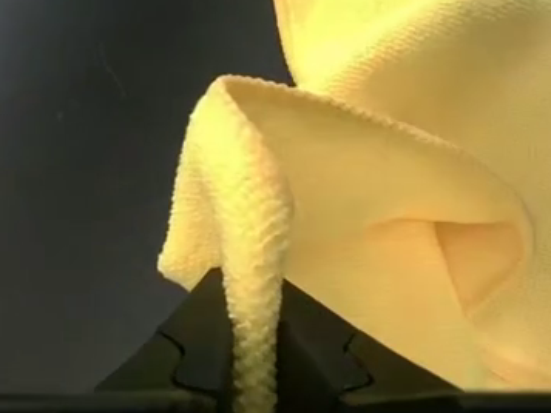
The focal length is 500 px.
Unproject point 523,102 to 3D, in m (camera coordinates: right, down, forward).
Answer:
(0.082, -0.035, 0.182)

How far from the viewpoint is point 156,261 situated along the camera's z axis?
20.1 centimetres

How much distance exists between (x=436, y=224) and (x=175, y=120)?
0.113 meters

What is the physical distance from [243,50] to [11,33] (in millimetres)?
127

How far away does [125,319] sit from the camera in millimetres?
198

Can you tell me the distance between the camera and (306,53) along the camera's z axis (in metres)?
0.191

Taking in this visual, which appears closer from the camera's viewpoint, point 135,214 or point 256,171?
point 256,171

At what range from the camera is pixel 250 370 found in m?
0.081

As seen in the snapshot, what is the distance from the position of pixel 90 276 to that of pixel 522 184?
166 millimetres

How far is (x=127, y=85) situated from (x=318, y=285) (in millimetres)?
137

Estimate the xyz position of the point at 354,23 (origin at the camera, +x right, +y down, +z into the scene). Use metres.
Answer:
(0.027, -0.066, 0.185)

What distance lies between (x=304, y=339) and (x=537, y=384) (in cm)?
12.9

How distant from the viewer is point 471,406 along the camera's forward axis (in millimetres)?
38

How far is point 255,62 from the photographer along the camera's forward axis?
0.712 feet

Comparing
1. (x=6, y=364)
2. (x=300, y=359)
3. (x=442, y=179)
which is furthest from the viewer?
(x=6, y=364)

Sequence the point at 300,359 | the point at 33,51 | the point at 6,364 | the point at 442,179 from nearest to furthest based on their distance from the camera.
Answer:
the point at 300,359 → the point at 442,179 → the point at 6,364 → the point at 33,51

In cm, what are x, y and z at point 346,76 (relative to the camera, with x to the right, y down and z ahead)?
(2.3, -4.3, 17.1)

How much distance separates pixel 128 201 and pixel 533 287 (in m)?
0.153

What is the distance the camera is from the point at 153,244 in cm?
20.4

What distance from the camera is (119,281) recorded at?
20.2 centimetres

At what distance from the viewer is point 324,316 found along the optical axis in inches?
3.23

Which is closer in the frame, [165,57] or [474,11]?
[474,11]

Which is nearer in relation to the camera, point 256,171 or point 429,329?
point 256,171
